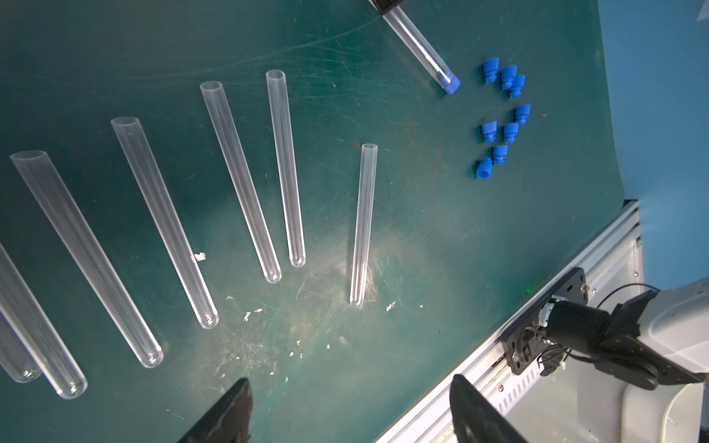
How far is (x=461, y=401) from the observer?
0.08m

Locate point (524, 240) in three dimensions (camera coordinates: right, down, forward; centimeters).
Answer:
(24.9, 1.2, 35.5)

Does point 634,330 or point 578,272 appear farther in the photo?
point 578,272

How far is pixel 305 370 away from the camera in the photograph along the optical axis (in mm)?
241

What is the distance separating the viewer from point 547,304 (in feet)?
1.22

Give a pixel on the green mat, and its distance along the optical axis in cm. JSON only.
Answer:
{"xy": [421, 229], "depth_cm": 28.0}

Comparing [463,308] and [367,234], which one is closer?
[367,234]

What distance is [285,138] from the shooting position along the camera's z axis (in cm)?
21.2

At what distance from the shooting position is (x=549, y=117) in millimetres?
349

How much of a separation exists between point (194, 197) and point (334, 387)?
8.40 inches

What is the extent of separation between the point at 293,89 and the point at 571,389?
2.071 feet

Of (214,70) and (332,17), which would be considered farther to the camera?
(332,17)

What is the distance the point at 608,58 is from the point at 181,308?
64.0 centimetres

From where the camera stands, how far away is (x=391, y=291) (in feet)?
0.89

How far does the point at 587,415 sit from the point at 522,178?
1.589 feet

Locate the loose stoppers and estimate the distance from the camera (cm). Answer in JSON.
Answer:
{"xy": [510, 131], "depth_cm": 31.5}

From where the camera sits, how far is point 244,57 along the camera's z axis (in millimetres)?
194

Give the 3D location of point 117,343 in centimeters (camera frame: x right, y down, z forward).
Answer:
(-17.0, 7.6, 18.0)

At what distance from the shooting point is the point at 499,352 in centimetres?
35.6
